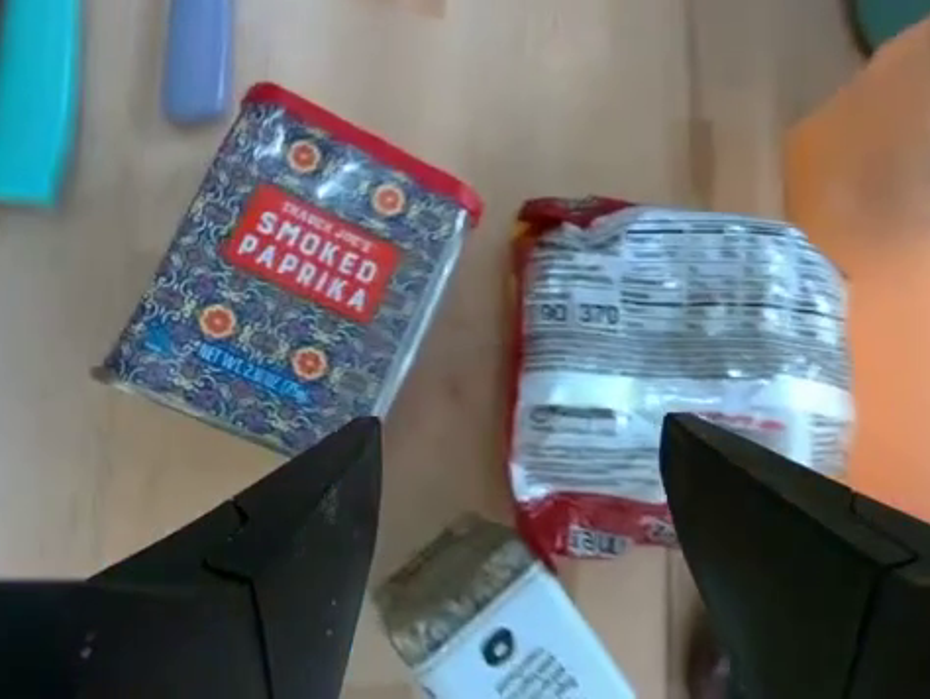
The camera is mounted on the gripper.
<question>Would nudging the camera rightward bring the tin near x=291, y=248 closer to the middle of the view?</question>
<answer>no</answer>
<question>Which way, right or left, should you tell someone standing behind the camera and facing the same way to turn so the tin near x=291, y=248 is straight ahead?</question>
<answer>left</answer>
